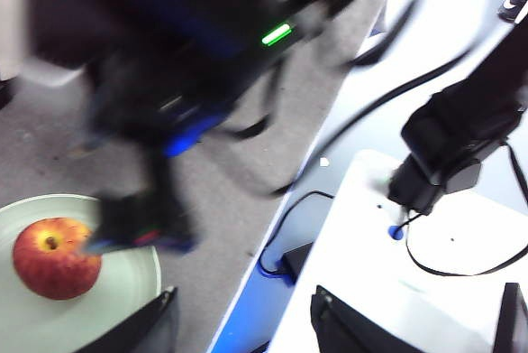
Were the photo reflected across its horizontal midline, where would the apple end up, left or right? left
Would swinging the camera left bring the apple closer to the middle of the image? yes
